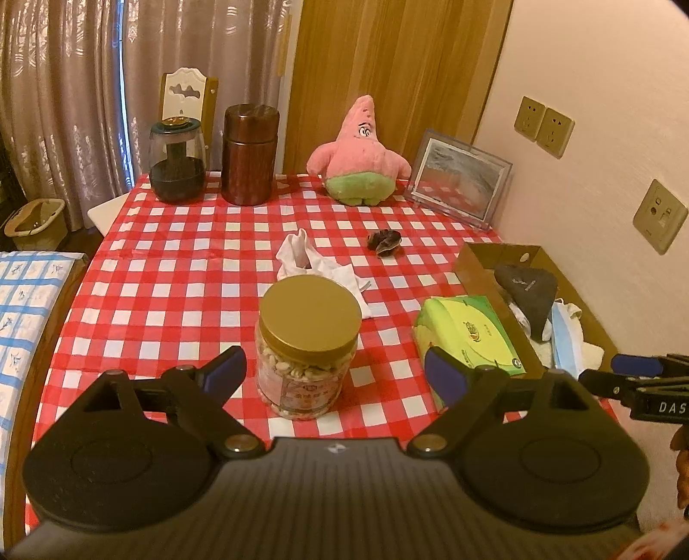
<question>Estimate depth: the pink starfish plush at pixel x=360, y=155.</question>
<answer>24.6 in</answer>
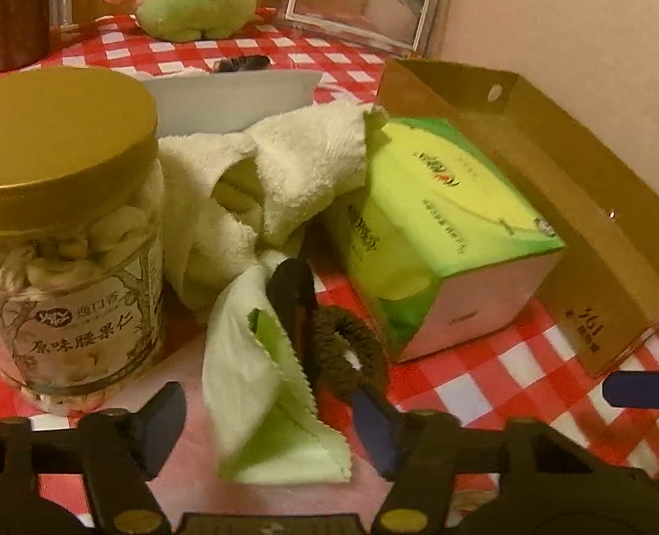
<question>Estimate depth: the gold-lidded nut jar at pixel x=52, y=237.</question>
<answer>4.9 in</answer>
